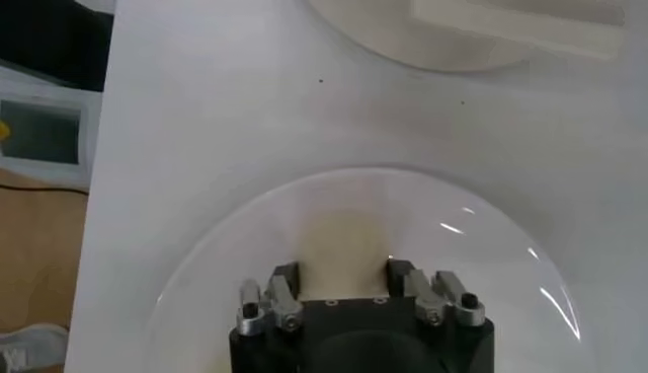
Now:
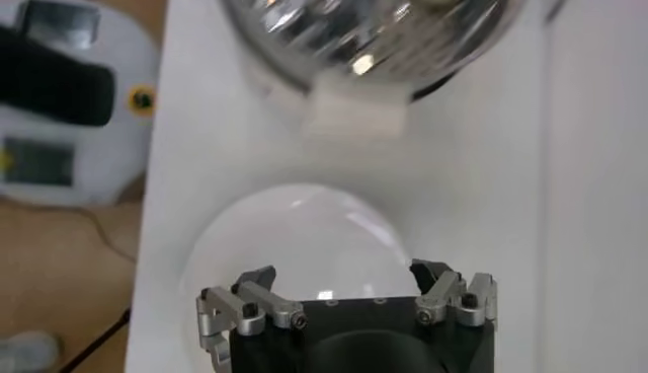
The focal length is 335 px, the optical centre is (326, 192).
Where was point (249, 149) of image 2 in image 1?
[287, 99]
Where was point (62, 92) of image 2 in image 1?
[61, 43]
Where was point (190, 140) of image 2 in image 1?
[181, 79]
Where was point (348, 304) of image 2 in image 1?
on the gripper
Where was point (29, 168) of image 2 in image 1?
[30, 139]
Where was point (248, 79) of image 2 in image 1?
out of view
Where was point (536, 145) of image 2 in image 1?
out of view
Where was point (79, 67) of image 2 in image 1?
[84, 13]
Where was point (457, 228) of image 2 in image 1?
out of view
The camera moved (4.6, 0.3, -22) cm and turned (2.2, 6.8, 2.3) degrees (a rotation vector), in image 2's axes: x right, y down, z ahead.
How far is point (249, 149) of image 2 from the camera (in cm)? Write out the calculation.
Same point in image 1: (287, 99)
Lens distortion: small
With the camera's turn undone = (287, 99) rotated by (-2.2, -6.8, -2.3) degrees = (243, 113)
Shift in y = 113 − 149 = -36 px
Pixels from centre = 113 − 192 = -79 px
Depth = (focal length × move down − pixels from centre × move ahead) / shift = (335 × 0.3 − (-79) × (-22)) / (-36) = (100.5 − 1738) / (-36) = -1637.5 / (-36) = 45.5 cm
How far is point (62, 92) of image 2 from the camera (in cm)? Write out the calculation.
Same point in image 1: (61, 43)
Lens distortion: small
With the camera's turn undone = (61, 43) rotated by (-2.2, -6.8, -2.3) degrees = (-12, 55)
Shift in x = -12 − 62 = -74 px
Pixels from centre = -12 − 326 = -338 px
Depth = (focal length × move right − pixels from centre × move ahead) / shift = (335 × 4.6 − (-338) × (-22)) / (-74) = (1541 − 7436) / (-74) = -5895 / (-74) = 79.7 cm
